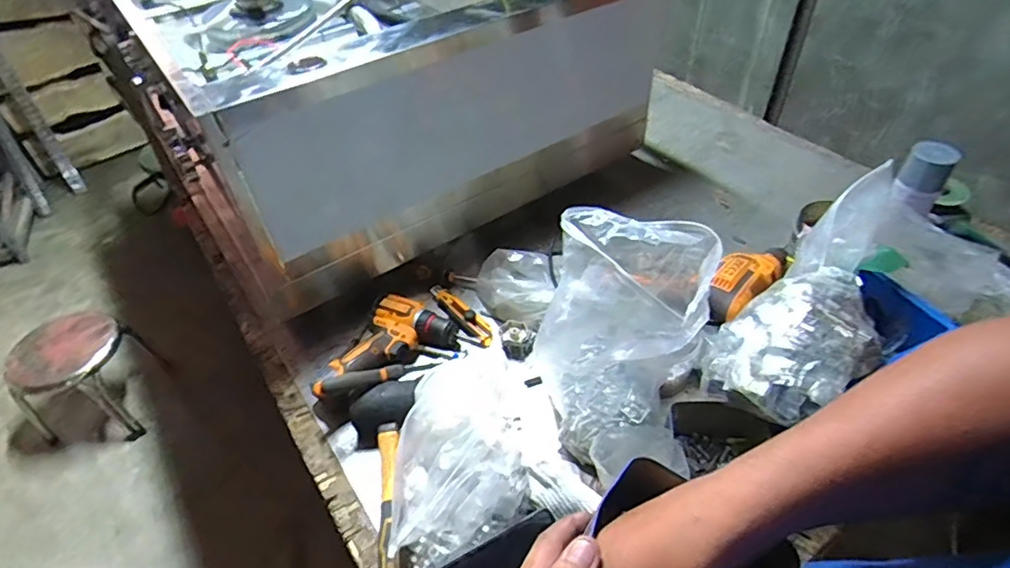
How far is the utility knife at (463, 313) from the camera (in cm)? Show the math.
Opposite edges: (429, 291), (493, 338)
True size across the view: about 13.3 cm
Size in pixels = sqrt((493 - 429)^2 + (338 - 291)^2) = 79 px
Focal length: about 570 px
Distance = focal length * true size / size in pixels = 570 * 13.3 / 79 = 96.0 cm
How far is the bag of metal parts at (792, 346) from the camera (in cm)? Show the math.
Opposite edges: (705, 391), (857, 280)
True size across the view: about 23.0 cm
Size in pixels = sqrt((857 - 705)^2 + (391 - 280)^2) = 188 px
Distance = focal length * true size / size in pixels = 570 * 23.0 / 188 = 69.7 cm
